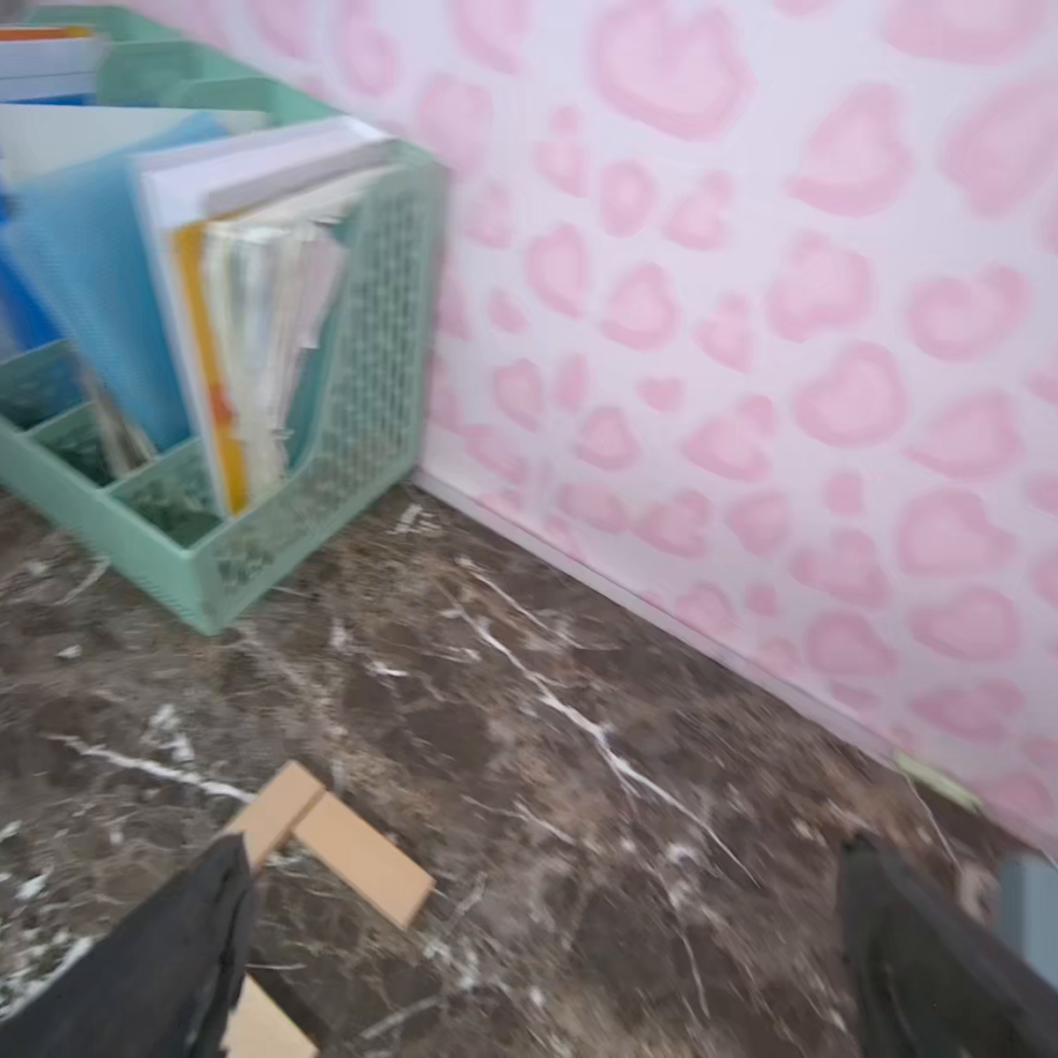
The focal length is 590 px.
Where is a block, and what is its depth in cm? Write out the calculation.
Pixel: (332, 831)
Endpoints: (308, 812), (421, 906)
Span in the image = sqrt((421 - 308)**2 + (906 - 812)**2) = 147 px
Physical span ~ 9.0 cm
Distance = focal length * physical span / span in the image = 590 * 9.0 / 147 = 36.1 cm
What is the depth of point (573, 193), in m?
0.42
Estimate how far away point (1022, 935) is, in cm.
38.4
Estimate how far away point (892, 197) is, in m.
0.34
